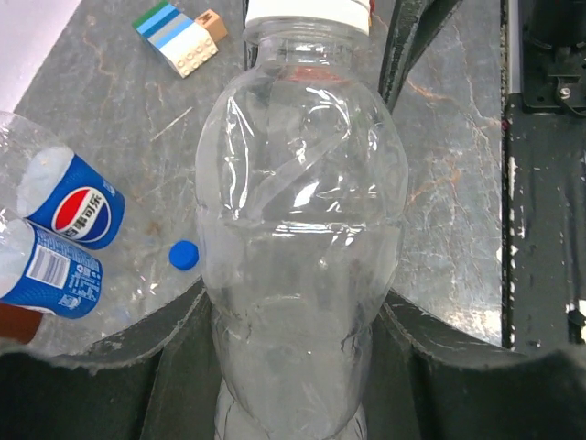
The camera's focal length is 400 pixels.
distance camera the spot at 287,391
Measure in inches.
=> 3.6
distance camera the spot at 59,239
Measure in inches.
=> 12.7
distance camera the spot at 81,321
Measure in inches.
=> 16.6
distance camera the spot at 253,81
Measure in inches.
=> 3.5
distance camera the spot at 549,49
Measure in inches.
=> 15.5
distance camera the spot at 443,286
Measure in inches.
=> 13.3
